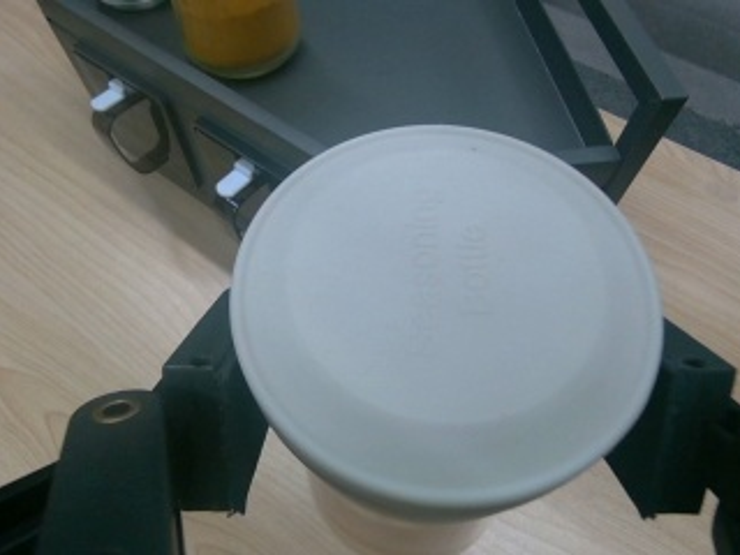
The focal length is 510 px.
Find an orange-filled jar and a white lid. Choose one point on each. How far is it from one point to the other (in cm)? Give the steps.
Orange-filled jar: pixel (239, 31), depth ≈ 23.7 cm
White lid: pixel (498, 294), depth ≈ 6.7 cm
Offset across the image ≈ 14.4 cm
Depth offset = 23.7 − 6.7 = 17.0 cm
Straight-line distance = √(offset across the image² + depth offset²) = √(14.4² + 17.0²) = 22.3 cm
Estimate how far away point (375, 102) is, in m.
0.257
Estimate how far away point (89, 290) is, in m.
0.327
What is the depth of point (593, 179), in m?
0.228
